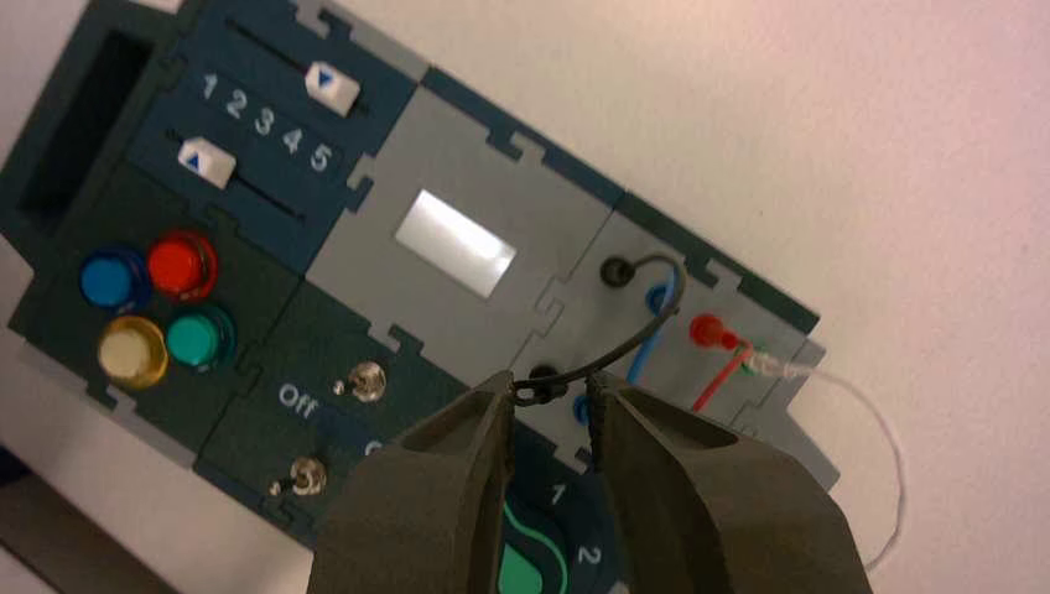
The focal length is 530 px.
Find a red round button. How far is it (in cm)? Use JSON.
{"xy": [183, 271], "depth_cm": 23.0}
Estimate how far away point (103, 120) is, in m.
0.249
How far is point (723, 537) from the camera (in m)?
0.068
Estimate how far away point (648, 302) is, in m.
0.224
